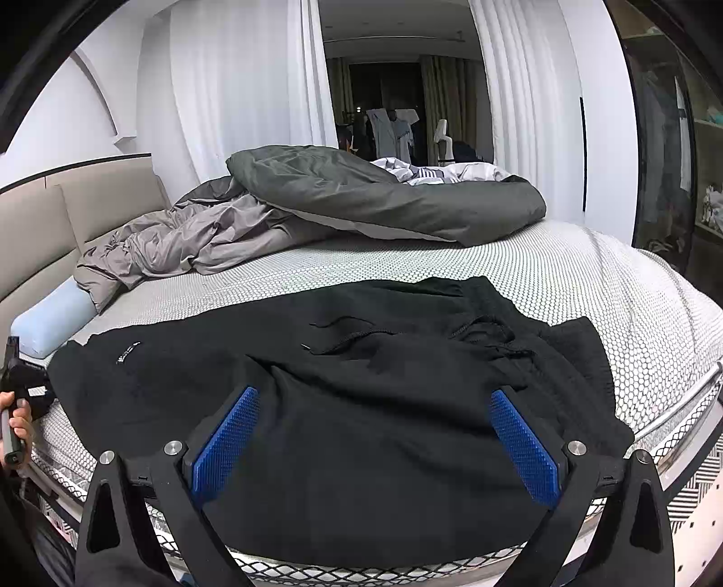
Question: what depth is the surface at (505, 465) at
Report lengths in millimetres. Answer in a sentence.
Answer: The picture puts the surface at (505, 465) at a depth of 136 millimetres.

Question: Calculate the distance from the surface at (498, 243) to the surface at (469, 111). Report lengths in millimetres. Answer in a sentence.
Answer: As the crow flies, the surface at (498, 243) to the surface at (469, 111) is 3736 millimetres.

Question: Locate a rumpled grey duvet with one point.
Answer: (384, 199)

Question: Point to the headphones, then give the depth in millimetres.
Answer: I can't tell, because I don't see any headphones.

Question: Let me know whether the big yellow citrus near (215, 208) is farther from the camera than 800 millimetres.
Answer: I don't see any big yellow citrus in this image.

